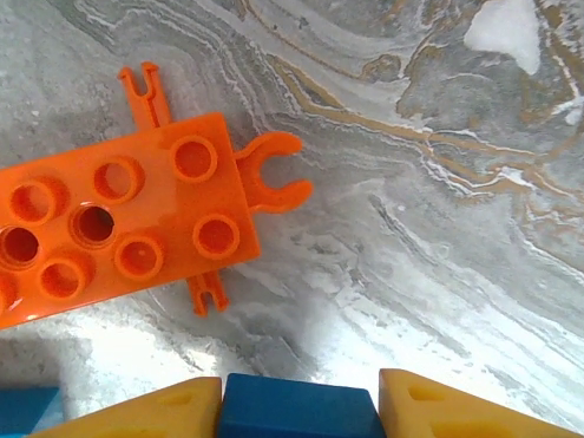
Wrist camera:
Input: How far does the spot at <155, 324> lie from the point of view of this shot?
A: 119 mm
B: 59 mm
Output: A
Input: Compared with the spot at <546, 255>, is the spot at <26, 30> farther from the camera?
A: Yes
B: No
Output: B
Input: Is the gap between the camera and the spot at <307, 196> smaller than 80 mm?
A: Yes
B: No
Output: B
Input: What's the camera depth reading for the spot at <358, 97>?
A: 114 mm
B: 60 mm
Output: A
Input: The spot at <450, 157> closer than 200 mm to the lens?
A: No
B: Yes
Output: B
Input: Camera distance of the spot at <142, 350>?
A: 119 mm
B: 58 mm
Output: A
